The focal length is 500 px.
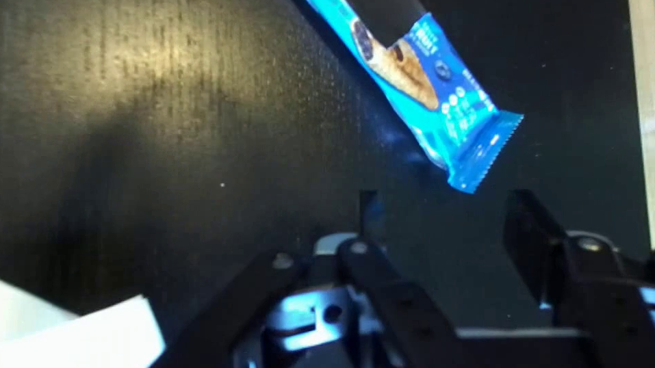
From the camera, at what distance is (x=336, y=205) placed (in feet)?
0.636

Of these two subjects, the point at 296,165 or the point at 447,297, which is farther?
the point at 447,297

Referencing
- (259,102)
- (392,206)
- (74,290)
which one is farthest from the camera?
(392,206)

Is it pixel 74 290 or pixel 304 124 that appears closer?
pixel 74 290

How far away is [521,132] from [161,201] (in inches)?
6.62

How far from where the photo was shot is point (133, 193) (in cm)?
16.4

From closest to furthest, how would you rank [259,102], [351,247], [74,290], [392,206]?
[351,247], [74,290], [259,102], [392,206]

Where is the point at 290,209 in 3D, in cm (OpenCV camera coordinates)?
(-1.3, 0.9, 18.6)

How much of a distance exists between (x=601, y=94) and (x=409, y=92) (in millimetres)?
133

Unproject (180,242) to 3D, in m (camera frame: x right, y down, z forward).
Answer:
(-0.048, 0.019, 0.169)

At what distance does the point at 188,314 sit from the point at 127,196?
0.043m

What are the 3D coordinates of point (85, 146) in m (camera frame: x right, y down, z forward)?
(-0.074, -0.012, 0.159)

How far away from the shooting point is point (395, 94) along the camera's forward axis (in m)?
0.205

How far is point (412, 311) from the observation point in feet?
0.307

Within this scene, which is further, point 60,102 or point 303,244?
point 303,244

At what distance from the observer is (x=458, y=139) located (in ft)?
0.713

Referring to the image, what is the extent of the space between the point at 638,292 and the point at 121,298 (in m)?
0.141

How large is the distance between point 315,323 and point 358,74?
115 millimetres

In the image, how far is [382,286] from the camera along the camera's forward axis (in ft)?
0.334

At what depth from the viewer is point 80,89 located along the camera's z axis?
159 mm

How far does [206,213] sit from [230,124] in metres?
0.032

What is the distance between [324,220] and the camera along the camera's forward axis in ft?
0.628

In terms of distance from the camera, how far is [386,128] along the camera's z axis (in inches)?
8.13
